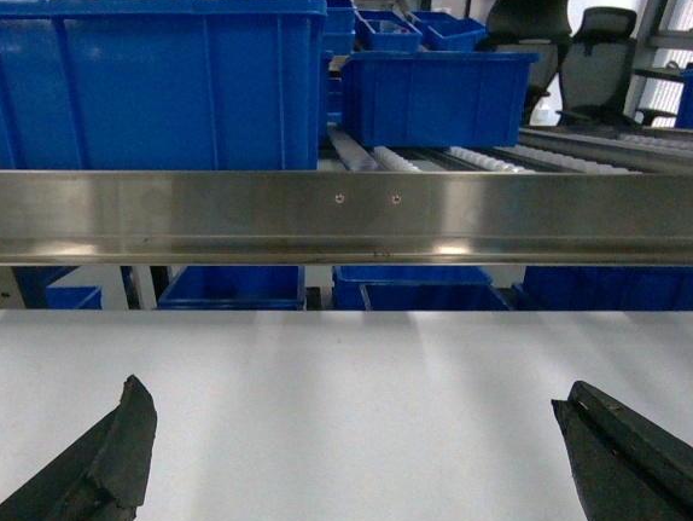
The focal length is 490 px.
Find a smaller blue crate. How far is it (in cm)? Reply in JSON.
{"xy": [201, 285], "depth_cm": 155.6}
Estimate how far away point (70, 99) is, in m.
0.46
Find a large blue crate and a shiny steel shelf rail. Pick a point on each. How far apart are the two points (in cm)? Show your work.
Large blue crate: pixel (91, 82), depth ≈ 46.0 cm
Shiny steel shelf rail: pixel (23, 218), depth ≈ 49.9 cm
Gap in the image plane ≈ 15.1 cm
Depth gap = 49.9 - 46.0 = 3.9 cm
Total distance = √(gap in the image plane² + depth gap²) = √(15.1² + 3.9²) = 15.6 cm
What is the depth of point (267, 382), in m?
0.49
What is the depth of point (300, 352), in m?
0.53
